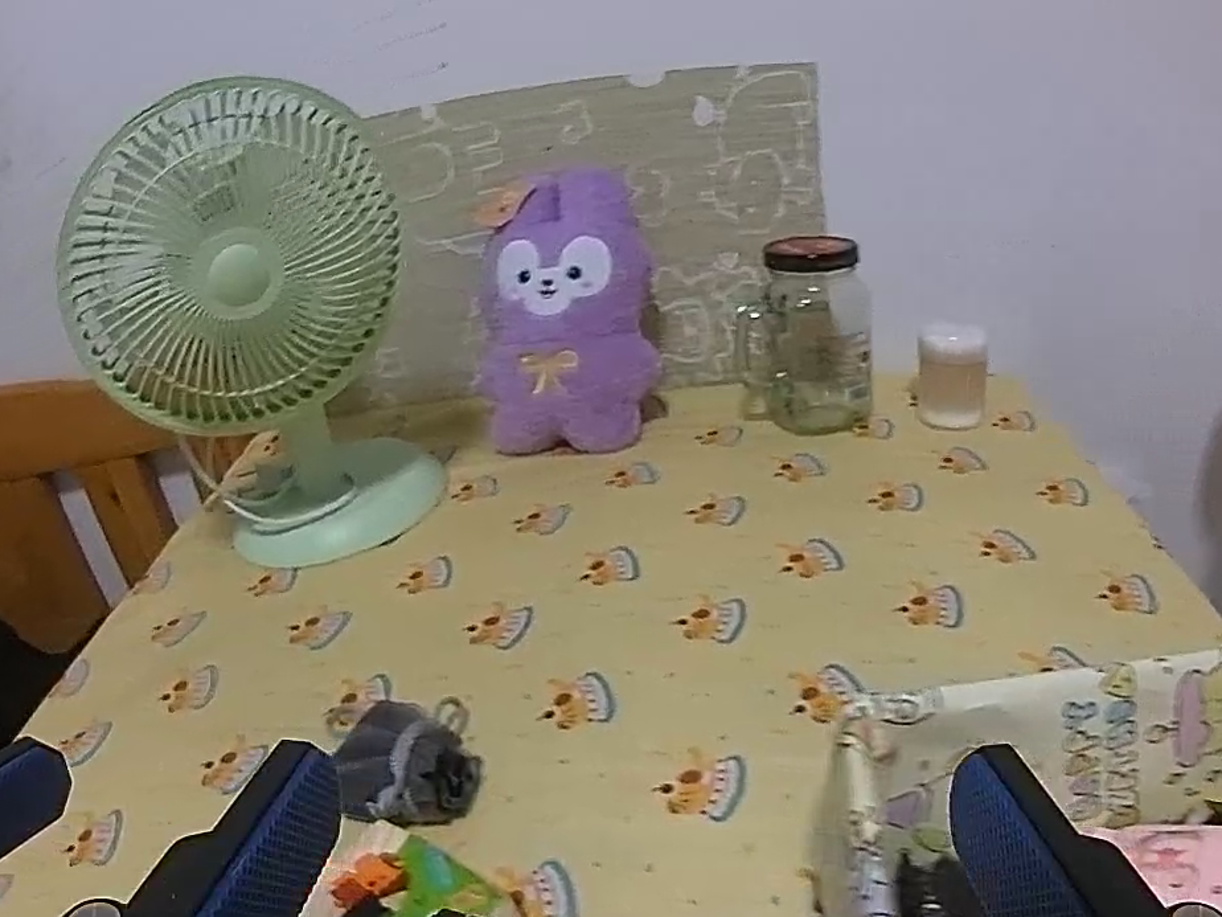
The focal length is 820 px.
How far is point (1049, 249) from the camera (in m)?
0.637
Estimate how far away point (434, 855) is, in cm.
28.3
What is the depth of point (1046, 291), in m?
0.658
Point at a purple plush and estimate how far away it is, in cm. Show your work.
Pixel: (565, 271)
Endpoints: (483, 311), (643, 309)
Size in the image = √((643 − 483)² + (311 − 309)²) = 160 px
Actual size ≈ 12.4 cm
Distance = focal length × actual size ÷ size in the image = 820 × 12.4 ÷ 160 = 63.5 cm
